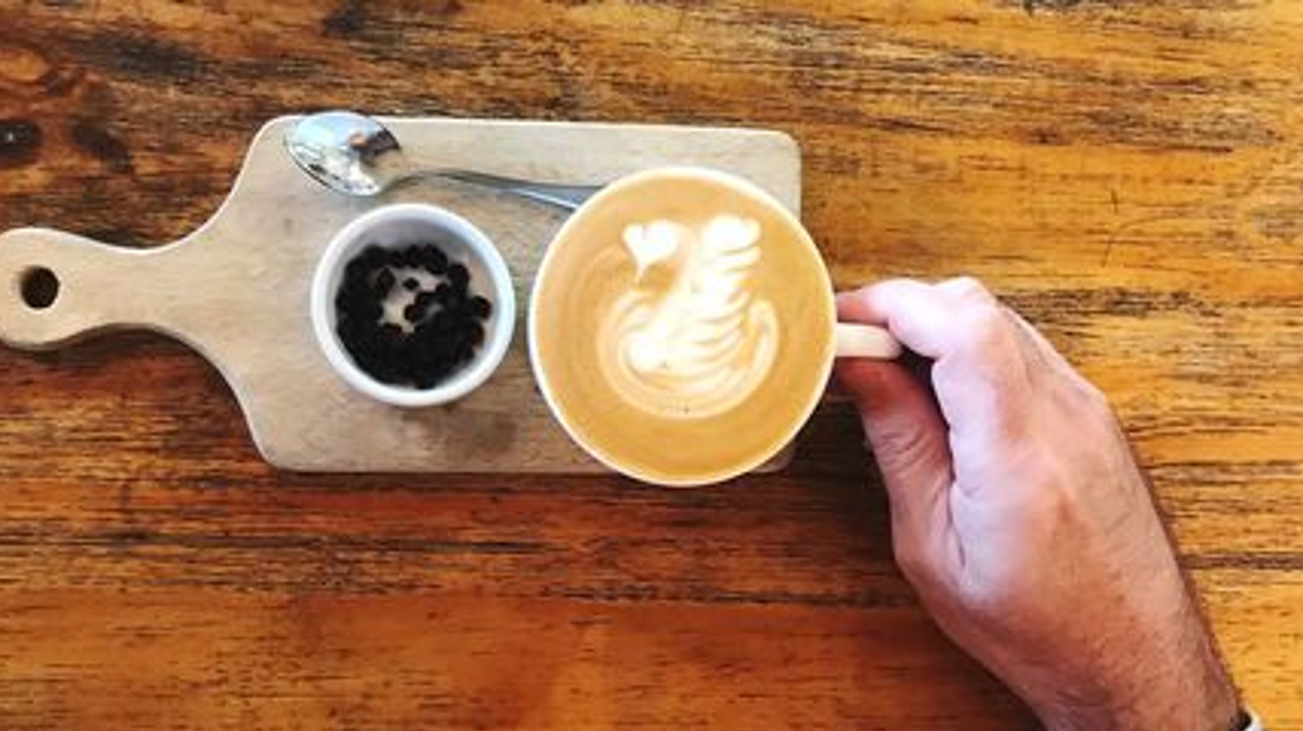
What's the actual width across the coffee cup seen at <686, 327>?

approximately 10.3 centimetres

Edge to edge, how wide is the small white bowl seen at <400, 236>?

approximately 7.0 centimetres

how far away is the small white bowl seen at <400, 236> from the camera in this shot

approximately 84.9 centimetres

